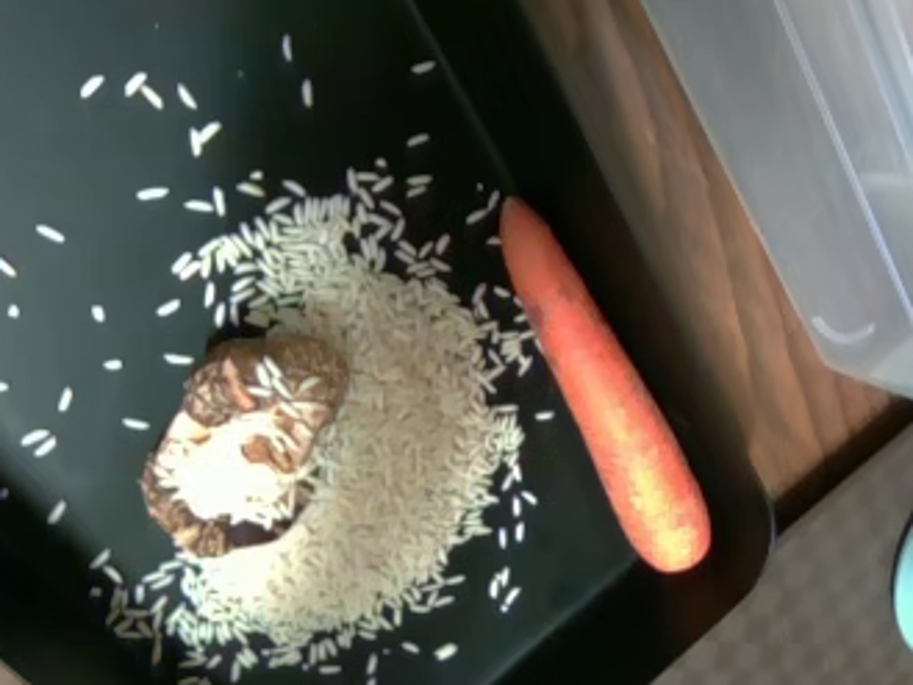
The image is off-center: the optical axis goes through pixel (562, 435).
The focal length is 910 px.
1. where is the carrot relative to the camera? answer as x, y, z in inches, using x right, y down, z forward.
0.9, 0.2, 11.3
